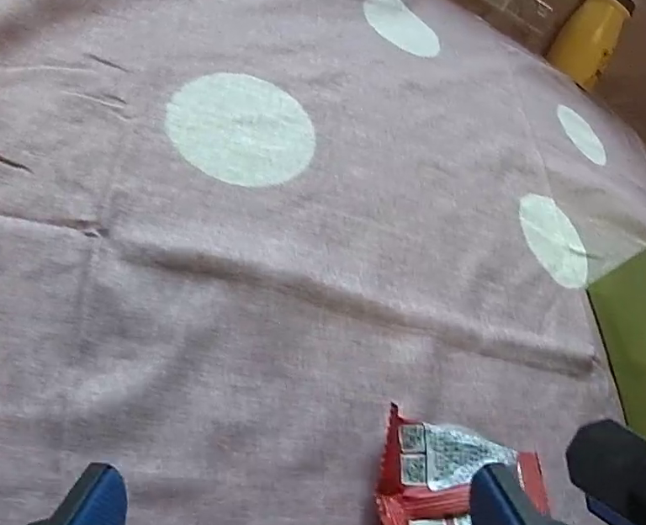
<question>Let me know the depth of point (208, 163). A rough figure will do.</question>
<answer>roughly 197 mm</answer>
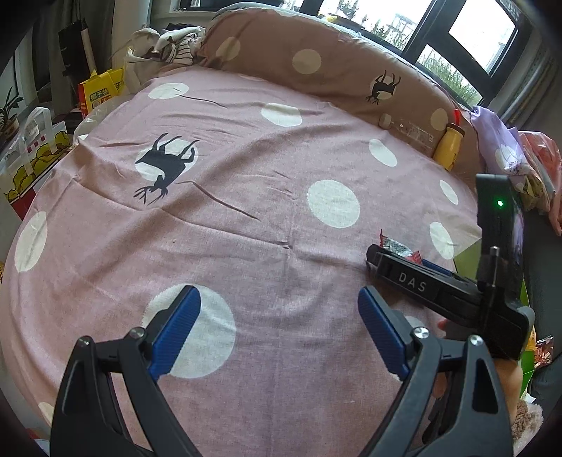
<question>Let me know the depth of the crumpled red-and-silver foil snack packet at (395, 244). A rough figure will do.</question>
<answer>roughly 215 mm</answer>
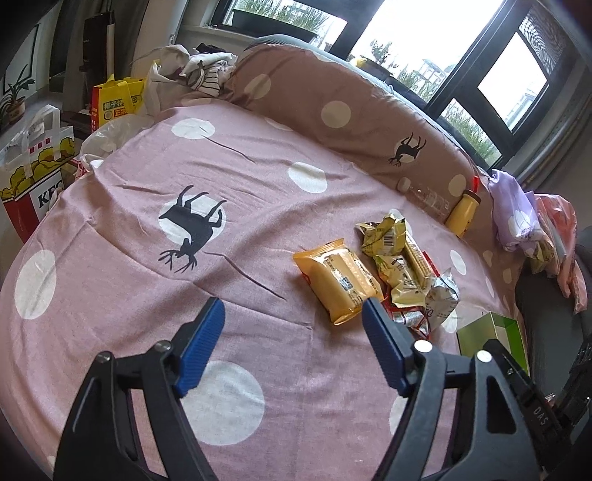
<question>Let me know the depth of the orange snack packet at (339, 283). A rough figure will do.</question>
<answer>roughly 213 mm</answer>
